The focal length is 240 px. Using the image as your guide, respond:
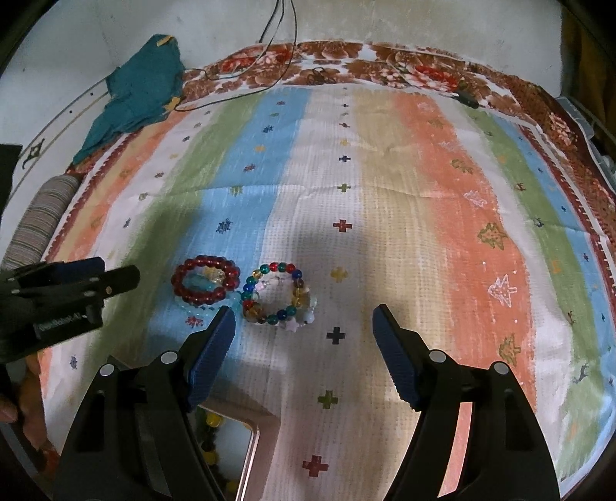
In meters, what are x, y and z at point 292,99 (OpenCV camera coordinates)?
(-0.034, -0.343, 0.455)

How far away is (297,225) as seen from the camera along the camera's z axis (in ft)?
0.838

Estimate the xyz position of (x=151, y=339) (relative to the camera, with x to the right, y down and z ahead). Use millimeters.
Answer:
(-164, 92, 197)

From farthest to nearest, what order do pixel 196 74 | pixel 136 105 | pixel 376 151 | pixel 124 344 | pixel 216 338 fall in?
pixel 196 74
pixel 136 105
pixel 376 151
pixel 124 344
pixel 216 338

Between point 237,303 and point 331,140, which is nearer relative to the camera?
point 237,303

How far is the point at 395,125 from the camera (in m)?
0.361

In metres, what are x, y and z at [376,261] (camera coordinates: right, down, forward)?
(0.067, 0.010, 0.224)

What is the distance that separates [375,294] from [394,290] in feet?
0.065

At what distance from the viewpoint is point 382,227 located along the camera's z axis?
0.243m

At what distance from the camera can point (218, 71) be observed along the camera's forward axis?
24.68 inches

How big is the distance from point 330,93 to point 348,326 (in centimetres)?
51.3

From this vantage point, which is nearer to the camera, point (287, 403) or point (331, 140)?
point (287, 403)

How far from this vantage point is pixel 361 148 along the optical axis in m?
0.324

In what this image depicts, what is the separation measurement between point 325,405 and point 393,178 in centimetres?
26.6

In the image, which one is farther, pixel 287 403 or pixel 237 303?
pixel 237 303

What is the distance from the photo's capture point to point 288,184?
294 mm

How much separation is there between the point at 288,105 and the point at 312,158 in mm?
219

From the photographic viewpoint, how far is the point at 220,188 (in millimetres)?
310

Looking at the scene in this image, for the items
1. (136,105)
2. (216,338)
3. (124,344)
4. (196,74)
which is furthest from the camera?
(196,74)

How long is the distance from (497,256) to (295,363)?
250 mm

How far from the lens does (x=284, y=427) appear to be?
0.490 ft

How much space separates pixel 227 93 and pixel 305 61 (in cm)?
28.1

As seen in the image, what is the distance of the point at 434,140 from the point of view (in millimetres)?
331
